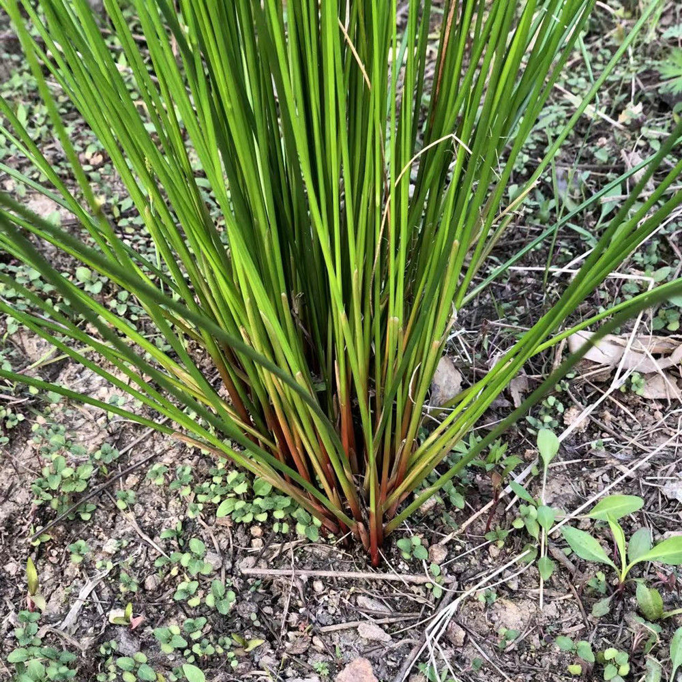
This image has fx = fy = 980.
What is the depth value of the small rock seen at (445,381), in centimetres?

About 60.1 cm

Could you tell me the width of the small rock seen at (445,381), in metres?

About 0.018 m

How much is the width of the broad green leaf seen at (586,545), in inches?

About 0.5 in

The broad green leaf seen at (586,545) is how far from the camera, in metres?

About 0.518 m

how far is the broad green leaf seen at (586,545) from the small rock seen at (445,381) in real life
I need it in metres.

About 0.135 m

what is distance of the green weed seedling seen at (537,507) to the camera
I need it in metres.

About 0.547 m

